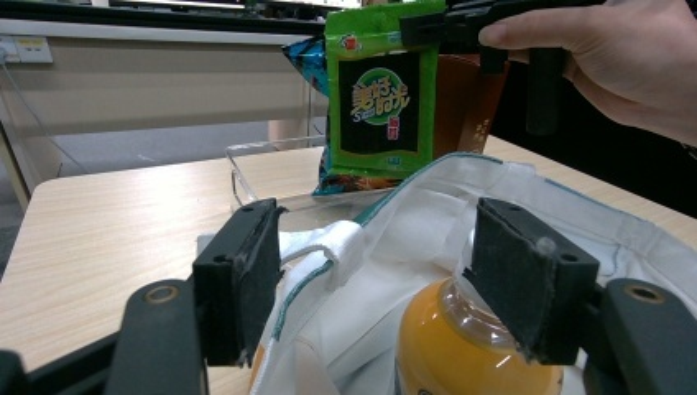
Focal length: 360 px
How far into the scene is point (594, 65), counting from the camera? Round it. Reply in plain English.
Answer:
About 9 inches.
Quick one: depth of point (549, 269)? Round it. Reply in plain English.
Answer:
Its depth is about 3 inches.
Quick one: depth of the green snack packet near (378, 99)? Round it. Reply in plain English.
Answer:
That's 13 inches.
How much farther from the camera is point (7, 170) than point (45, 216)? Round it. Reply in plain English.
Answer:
36 inches, approximately.
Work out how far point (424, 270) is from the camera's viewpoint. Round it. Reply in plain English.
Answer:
About 13 inches.
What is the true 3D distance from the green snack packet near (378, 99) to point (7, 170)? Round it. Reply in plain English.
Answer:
Somewhere around 63 inches.
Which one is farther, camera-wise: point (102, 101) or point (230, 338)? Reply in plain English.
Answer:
Point (102, 101) is more distant.
